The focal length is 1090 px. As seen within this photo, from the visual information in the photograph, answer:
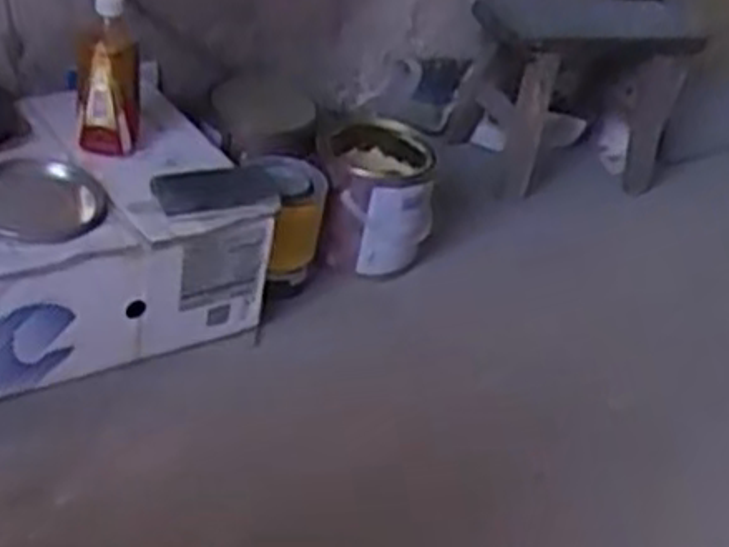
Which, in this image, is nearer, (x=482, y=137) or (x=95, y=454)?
(x=95, y=454)

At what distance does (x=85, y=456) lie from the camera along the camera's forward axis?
3.609 ft

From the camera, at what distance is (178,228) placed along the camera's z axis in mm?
1126

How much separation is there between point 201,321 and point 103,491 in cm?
23.6

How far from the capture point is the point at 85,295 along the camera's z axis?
109.3cm

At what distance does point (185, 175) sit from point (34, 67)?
0.858 ft

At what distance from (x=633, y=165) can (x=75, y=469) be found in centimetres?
113.6

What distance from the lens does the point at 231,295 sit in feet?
4.019

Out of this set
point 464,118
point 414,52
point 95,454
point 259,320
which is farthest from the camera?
point 464,118

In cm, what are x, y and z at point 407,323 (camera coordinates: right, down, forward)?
(5.4, 6.3, 137.0)

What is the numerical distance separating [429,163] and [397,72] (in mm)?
313

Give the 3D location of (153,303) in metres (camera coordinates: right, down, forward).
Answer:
(-0.228, 0.032, 1.161)

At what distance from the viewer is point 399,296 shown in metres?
1.390

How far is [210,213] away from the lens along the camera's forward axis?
114.1cm

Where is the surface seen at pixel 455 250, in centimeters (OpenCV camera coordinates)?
(12.0, -3.1, 145.6)

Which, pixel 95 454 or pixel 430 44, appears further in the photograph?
pixel 430 44

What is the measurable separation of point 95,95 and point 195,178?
0.144 metres

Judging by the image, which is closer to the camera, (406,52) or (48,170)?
(48,170)

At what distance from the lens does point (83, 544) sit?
101.0 centimetres

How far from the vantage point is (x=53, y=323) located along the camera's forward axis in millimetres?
1096

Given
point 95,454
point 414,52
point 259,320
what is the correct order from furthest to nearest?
point 414,52 > point 259,320 > point 95,454

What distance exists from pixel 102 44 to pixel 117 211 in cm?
17.4

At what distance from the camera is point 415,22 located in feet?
5.068
